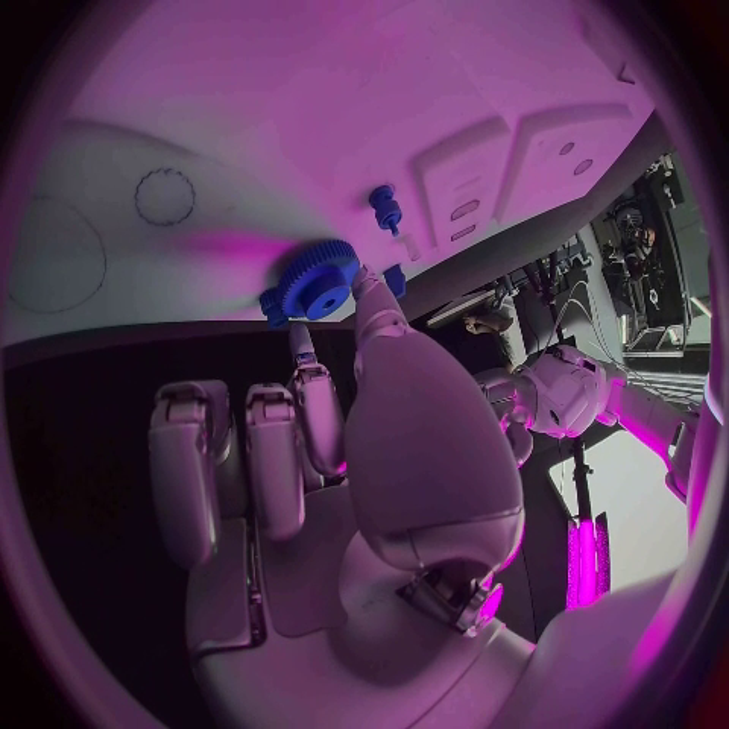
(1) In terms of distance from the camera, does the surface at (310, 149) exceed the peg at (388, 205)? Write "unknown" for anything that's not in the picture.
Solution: nope
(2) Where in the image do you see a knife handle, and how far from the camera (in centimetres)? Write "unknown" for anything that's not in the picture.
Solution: unknown
